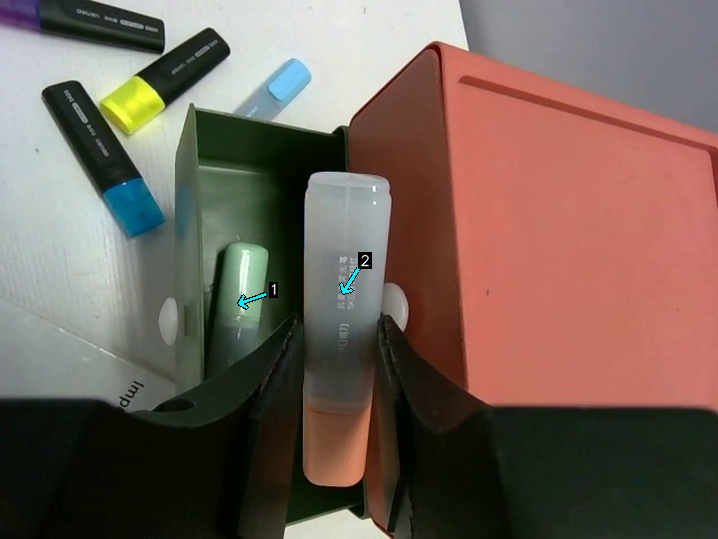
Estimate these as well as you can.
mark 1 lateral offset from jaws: left 56 millimetres
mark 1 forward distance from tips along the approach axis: 52 millimetres
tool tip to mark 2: 25 millimetres
